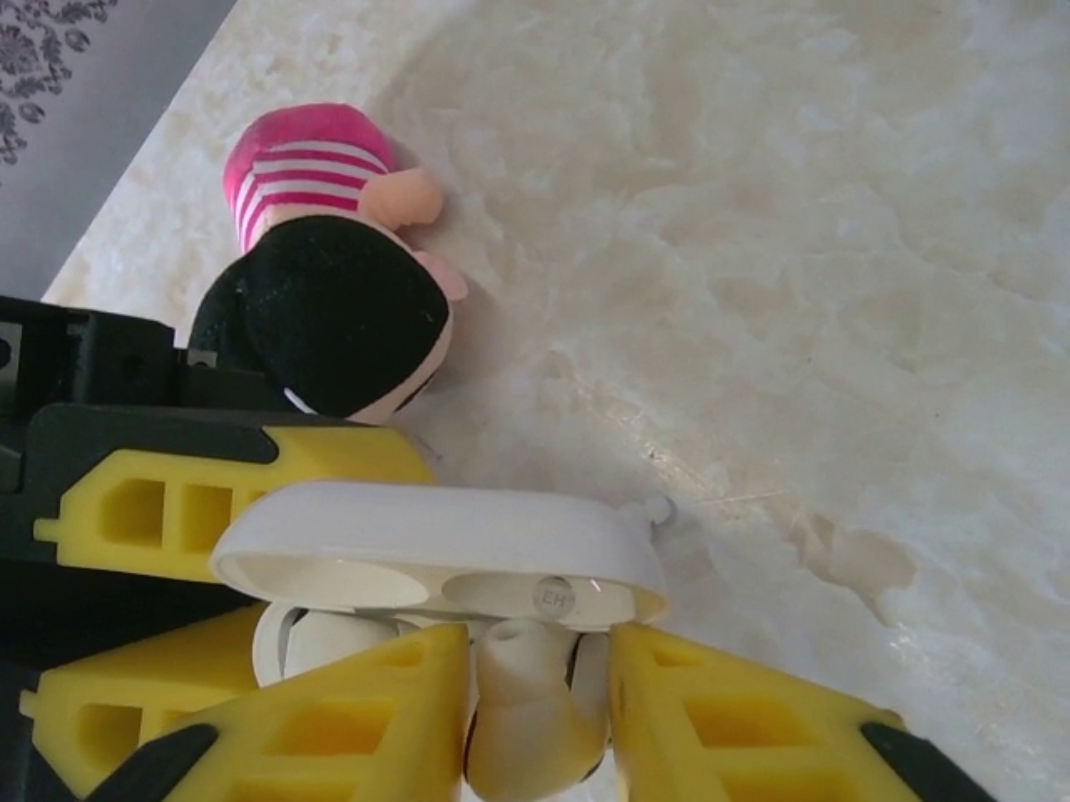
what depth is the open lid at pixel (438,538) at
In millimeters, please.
roughly 79 mm
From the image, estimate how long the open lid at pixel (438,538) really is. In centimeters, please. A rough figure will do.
roughly 6 cm
